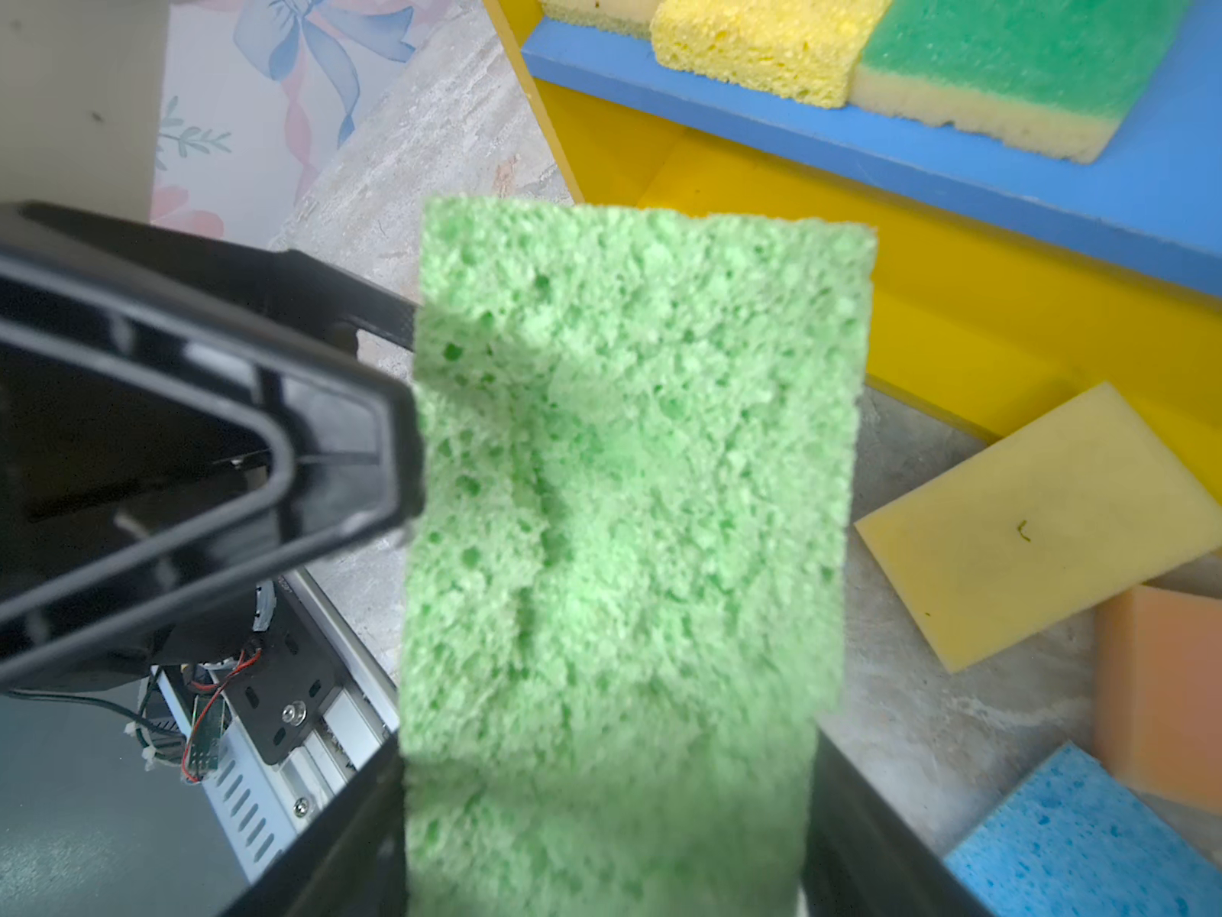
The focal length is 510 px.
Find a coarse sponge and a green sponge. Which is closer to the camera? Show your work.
Coarse sponge: pixel (1023, 71), depth ≈ 13.3 cm
Green sponge: pixel (641, 351), depth ≈ 7.6 cm
Comparison: 7.6 < 13.3
Answer: green sponge
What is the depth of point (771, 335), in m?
0.075
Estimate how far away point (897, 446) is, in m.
0.269
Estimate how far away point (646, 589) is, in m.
0.079
